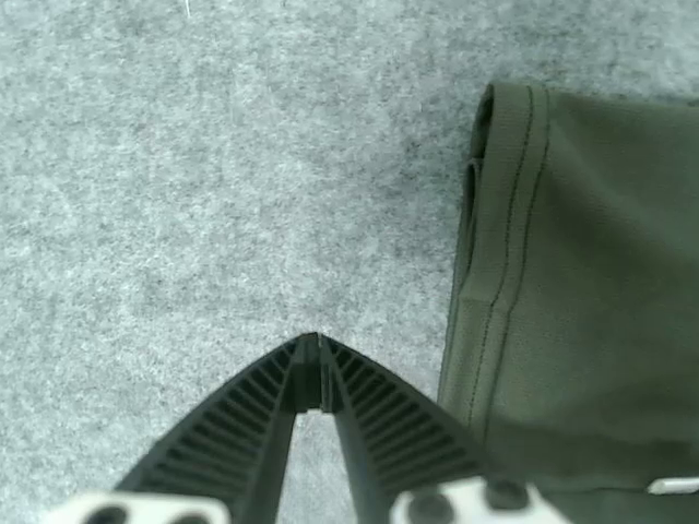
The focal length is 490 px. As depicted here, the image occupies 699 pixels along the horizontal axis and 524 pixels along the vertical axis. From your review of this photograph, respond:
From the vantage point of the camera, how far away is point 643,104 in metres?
0.172

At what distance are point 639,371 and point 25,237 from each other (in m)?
0.243

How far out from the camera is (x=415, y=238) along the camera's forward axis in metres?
0.186

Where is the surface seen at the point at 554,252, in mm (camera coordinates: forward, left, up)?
(177, -74, 4)

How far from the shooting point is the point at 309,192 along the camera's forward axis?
0.185m

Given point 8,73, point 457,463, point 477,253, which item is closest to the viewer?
point 457,463

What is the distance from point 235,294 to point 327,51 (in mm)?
97

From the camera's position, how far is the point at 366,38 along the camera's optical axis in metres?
0.179

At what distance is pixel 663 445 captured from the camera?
7.44 inches

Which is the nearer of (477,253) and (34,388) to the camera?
(477,253)

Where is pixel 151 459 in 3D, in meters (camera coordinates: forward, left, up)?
(0.085, 0.034, -0.034)

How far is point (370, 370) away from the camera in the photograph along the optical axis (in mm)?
113

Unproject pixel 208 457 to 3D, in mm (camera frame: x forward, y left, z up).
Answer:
(86, 24, -34)

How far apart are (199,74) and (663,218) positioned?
0.176 metres

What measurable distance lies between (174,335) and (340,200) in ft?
0.279

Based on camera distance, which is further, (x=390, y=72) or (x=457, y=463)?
(x=390, y=72)

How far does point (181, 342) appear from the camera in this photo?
19.7cm

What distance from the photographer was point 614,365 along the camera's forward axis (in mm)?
186

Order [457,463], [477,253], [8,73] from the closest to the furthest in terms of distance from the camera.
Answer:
[457,463]
[477,253]
[8,73]

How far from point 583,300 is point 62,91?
211 mm

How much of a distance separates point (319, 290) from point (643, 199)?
0.121 metres

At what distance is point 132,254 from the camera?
194 mm

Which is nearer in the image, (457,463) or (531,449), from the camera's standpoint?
(457,463)
